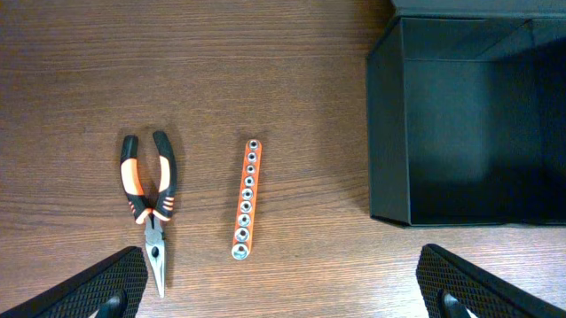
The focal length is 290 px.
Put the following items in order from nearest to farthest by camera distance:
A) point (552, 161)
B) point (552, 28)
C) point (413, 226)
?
point (413, 226) → point (552, 28) → point (552, 161)

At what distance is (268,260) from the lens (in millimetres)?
300

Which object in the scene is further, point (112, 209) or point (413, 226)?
point (112, 209)

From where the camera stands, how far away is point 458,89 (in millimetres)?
325

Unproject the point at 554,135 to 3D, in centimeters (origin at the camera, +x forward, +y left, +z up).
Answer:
(30.7, -29.3, 2.5)

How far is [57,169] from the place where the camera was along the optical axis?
0.991 ft

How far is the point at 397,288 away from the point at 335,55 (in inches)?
10.34

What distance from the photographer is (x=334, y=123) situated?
318 millimetres

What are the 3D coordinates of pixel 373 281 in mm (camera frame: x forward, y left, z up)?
(301, -95, -129)

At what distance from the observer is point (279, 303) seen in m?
0.296

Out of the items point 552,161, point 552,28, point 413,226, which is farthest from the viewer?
point 552,161

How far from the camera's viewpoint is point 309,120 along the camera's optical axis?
12.48 inches

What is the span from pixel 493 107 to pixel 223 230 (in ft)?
1.088

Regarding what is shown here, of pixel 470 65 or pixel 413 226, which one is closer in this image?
pixel 413 226

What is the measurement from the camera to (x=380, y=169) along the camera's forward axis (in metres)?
0.286

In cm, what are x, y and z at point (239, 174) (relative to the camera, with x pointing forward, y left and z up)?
(30.8, 4.6, -1.6)

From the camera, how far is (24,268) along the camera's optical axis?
29.0 cm

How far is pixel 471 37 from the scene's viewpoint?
285 mm

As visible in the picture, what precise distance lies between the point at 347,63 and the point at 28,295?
412 millimetres

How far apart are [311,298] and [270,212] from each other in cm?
9.9

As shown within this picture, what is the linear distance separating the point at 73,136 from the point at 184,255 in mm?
174

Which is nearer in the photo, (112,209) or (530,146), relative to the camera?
(112,209)

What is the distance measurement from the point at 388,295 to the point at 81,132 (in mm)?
370
